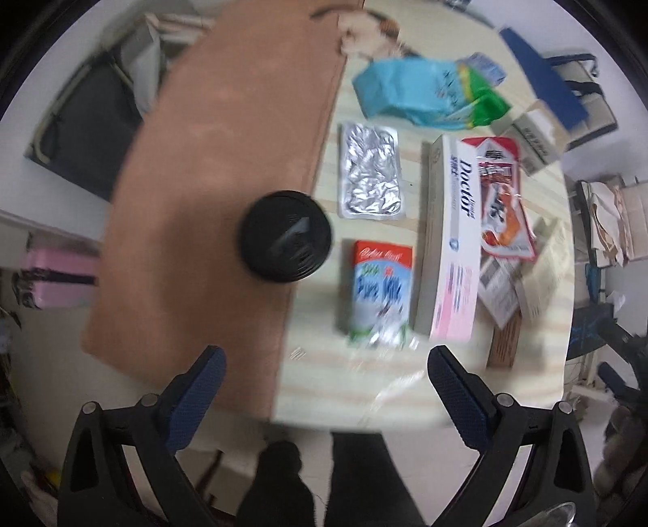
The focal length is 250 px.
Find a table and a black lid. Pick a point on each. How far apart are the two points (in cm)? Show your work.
Table: at (357, 389), depth ~ 23.4 cm
Black lid: at (285, 235), depth ~ 23.3 cm
Offset in the image plane ~ 16.8 cm
Depth offset = 23.4 - 23.3 = 0.1 cm
Total distance = sqrt(offset in the image plane**2 + depth offset**2) = sqrt(16.8**2 + 0.1**2) = 16.8 cm
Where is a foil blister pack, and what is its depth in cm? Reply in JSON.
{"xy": [371, 172], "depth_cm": 24.8}
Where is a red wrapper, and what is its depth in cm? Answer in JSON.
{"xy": [504, 202], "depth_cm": 24.4}
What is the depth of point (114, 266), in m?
0.227
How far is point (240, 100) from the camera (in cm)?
24.8
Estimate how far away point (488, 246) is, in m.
0.244
